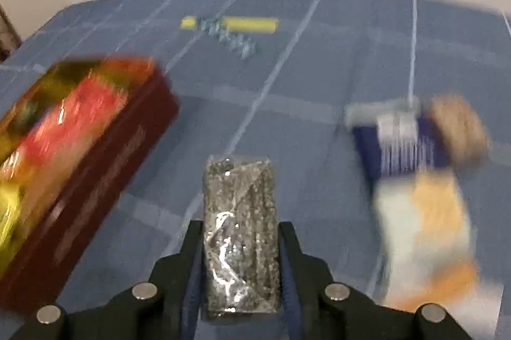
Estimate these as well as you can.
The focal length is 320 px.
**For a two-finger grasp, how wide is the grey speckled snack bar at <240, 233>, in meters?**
0.026 meters

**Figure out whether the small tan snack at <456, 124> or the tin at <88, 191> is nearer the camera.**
the small tan snack

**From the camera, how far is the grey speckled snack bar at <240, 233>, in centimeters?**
10.9 centimeters

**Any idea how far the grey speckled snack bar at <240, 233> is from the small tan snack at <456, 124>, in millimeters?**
165 millimeters

